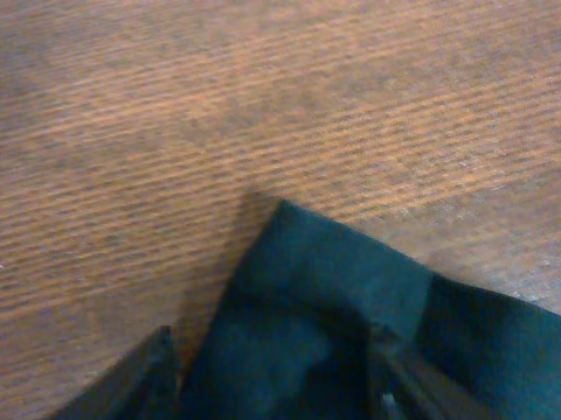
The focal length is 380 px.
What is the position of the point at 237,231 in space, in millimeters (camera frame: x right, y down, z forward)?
(-12, 6, 104)

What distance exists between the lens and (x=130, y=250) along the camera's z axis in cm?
10.4

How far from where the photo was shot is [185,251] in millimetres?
104

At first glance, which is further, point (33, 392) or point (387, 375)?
point (33, 392)

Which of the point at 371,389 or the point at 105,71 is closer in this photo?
the point at 371,389

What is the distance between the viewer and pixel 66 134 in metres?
0.109

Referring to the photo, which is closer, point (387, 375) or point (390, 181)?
point (387, 375)

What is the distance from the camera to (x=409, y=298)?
0.323ft

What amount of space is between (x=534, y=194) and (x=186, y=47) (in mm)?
109

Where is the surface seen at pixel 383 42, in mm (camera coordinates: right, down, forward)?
(31, -50, 113)

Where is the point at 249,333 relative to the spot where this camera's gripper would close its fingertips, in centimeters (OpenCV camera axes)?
(-0.6, -0.2, 0.2)

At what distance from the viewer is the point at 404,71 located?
0.365 feet

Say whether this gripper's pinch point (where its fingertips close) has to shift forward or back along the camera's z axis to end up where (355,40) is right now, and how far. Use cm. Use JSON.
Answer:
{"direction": "forward", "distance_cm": 1.8}

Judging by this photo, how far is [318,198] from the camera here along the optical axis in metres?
0.106

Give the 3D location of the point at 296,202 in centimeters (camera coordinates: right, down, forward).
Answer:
(0.4, -0.2, 10.6)

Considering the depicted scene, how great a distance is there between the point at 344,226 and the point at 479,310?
3.9cm

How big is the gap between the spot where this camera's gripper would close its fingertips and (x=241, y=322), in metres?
0.010

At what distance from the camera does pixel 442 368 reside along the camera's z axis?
0.093 meters

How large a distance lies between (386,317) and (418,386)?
0.110 feet

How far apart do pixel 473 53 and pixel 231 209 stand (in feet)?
0.277

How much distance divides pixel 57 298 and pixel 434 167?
110 millimetres

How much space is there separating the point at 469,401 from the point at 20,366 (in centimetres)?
10.8

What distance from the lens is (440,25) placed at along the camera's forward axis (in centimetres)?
11.3

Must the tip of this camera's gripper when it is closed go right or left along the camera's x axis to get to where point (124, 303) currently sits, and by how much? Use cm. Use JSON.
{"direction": "left", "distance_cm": 4.0}

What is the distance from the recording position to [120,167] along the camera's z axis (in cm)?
10.8
